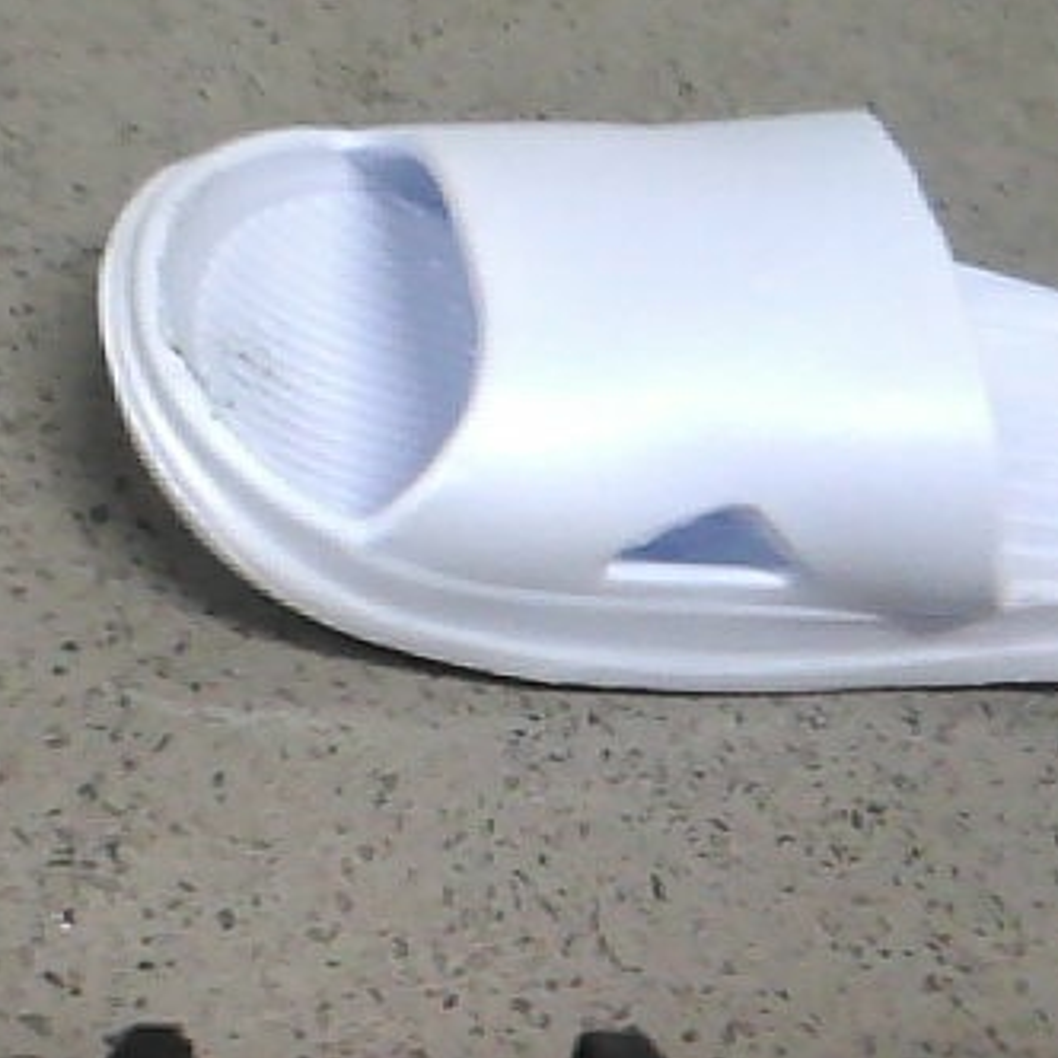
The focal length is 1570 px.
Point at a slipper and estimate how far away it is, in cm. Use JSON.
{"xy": [565, 406], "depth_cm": 21.6}
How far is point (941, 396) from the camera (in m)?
0.228
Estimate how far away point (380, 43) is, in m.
0.312
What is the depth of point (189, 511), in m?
0.210
